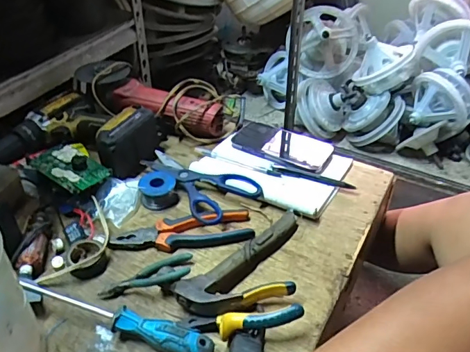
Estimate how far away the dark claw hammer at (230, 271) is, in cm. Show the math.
Edges: (176, 301), (298, 225)
Actual size across the view ≈ 18.1 cm
Size in the image = sqrt((298 - 176)^2 + (301 - 225)^2) = 144 px
Focal length ≈ 440 px
Distance from the camera = focal length * actual size / size in the image = 440 * 18.1 / 144 = 55.3 cm
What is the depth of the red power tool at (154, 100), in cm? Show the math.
Edges: (111, 92), (223, 123)
Actual size across the view ≈ 20.9 cm
Size in the image = sqrt((223 - 111)^2 + (123 - 92)^2) = 116 px
Distance from the camera = focal length * actual size / size in the image = 440 * 20.9 / 116 = 79.3 cm
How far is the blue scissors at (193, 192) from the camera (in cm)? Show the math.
Edges: (147, 166), (259, 185)
Actual size across the view ≈ 17.5 cm
Size in the image = sqrt((259 - 147)^2 + (185 - 166)^2) = 114 px
Distance from the camera = focal length * actual size / size in the image = 440 * 17.5 / 114 = 67.5 cm
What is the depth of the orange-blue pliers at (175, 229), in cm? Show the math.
Edges: (110, 248), (252, 229)
Actual size across the view ≈ 19.4 cm
Size in the image = sqrt((252 - 110)^2 + (248 - 229)^2) = 143 px
Distance from the camera = focal length * actual size / size in the image = 440 * 19.4 / 143 = 59.7 cm
